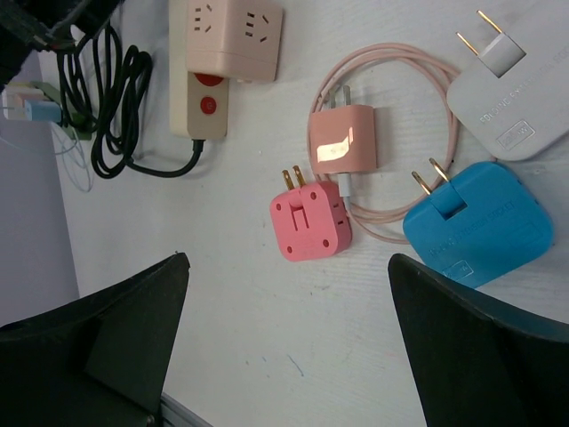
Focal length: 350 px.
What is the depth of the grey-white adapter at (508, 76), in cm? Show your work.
True size ≈ 6.3 cm
Endpoints: (508, 28), (508, 160)
Apparent size = 160 − 28 = 132 px
Distance = focal length × true size / apparent size = 350 × 6.3 / 132 = 16.7 cm
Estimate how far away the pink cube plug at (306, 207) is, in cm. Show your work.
True size ≈ 7.3 cm
Endpoints: (295, 166), (320, 258)
Apparent size = √((320 − 295)² + (258 − 166)²) = 95 px
Distance = focal length × true size / apparent size = 350 × 7.3 / 95 = 26.9 cm
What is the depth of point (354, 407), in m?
0.29
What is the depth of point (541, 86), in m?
0.16
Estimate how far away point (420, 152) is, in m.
0.22
